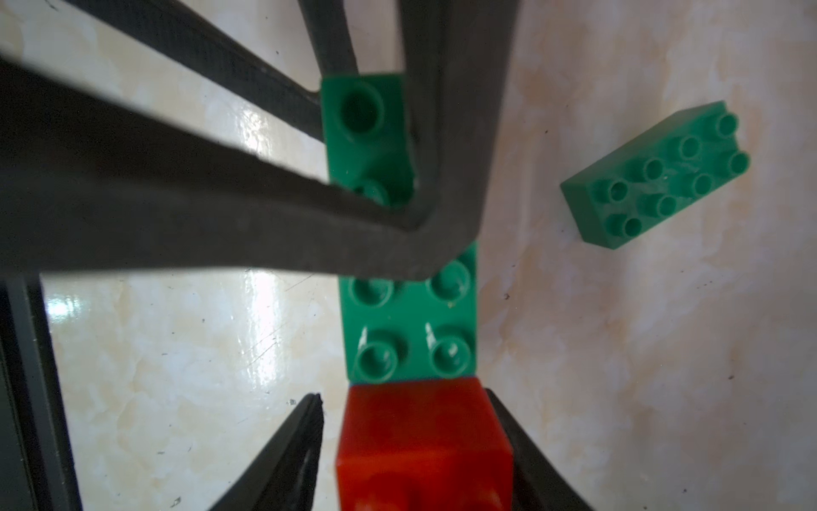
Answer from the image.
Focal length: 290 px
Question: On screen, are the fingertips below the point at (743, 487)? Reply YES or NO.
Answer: NO

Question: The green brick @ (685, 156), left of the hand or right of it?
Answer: Right

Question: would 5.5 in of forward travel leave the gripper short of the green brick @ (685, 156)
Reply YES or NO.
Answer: NO

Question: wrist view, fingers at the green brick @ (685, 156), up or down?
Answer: Up

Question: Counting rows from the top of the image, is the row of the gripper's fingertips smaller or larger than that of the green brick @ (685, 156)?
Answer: Larger

